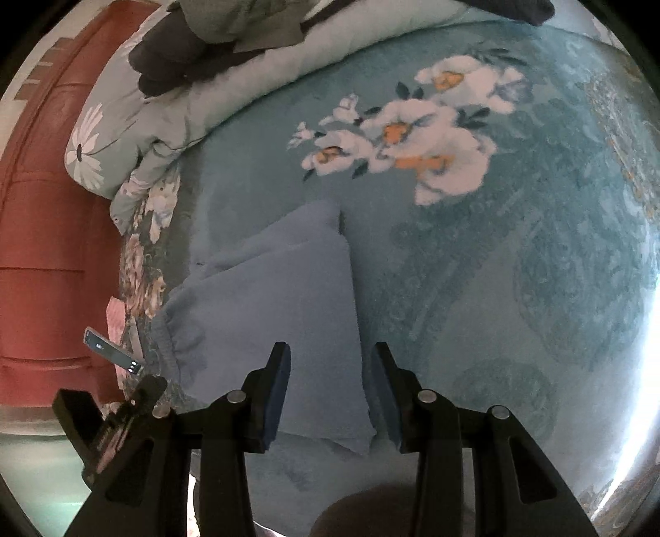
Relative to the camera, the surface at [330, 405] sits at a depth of 18.0 centimetres.
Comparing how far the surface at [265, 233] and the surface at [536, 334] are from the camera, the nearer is the surface at [536, 334].
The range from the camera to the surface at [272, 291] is 20.3 centimetres.
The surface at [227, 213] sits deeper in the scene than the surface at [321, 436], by 8.7 centimetres.
